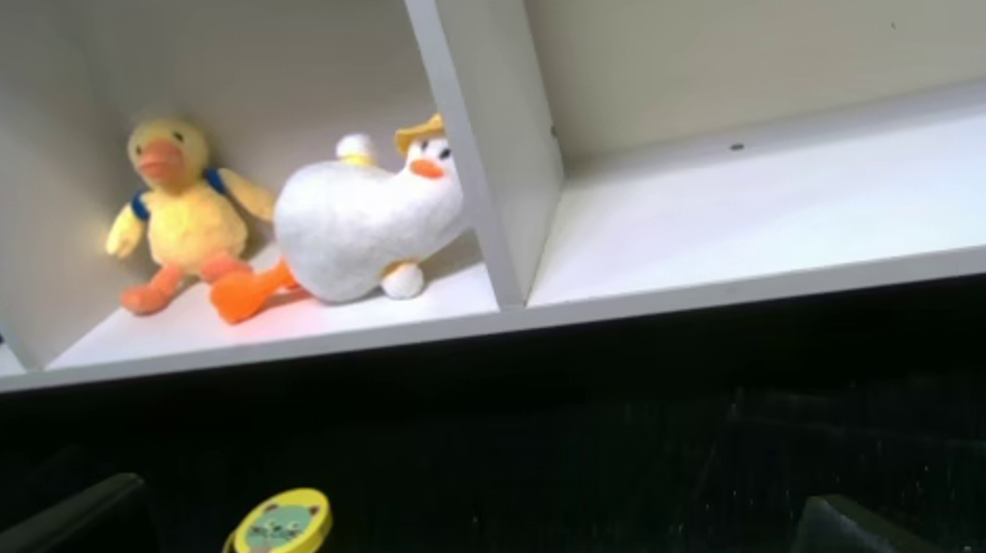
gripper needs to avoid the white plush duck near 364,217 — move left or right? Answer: Right.
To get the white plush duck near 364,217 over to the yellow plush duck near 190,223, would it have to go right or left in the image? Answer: Left.
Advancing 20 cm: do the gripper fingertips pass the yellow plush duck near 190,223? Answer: No.
